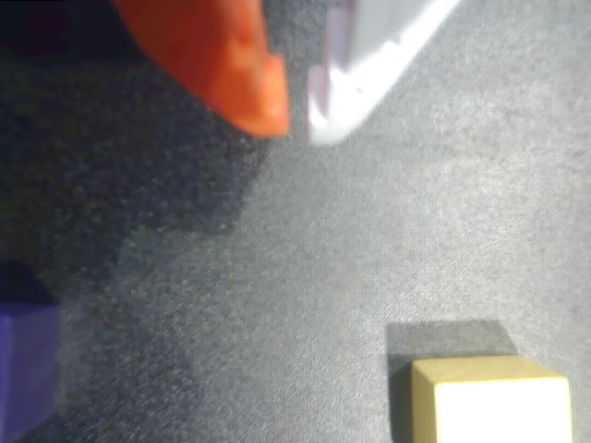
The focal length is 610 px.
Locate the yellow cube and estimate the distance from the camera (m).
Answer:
[490, 401], 0.099 m

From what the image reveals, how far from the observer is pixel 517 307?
0.118 m

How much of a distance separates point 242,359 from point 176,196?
1.33 inches

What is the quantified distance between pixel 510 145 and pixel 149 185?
2.74 inches

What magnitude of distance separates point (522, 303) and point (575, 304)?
1.1 cm

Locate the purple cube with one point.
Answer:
[25,370]

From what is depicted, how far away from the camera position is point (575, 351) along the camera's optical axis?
0.119 m

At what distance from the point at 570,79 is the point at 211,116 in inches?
2.73

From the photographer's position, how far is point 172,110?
11.3 cm

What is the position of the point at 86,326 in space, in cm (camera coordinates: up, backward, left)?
(-2.1, -11.6, 4.5)

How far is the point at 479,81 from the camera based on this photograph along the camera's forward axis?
0.372ft

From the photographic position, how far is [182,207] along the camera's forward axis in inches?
4.52

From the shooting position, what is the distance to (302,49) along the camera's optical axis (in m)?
0.112

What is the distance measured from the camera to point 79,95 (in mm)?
113

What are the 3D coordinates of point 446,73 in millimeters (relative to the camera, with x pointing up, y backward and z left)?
(27, -113, -25)

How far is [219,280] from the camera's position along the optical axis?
11.6 centimetres
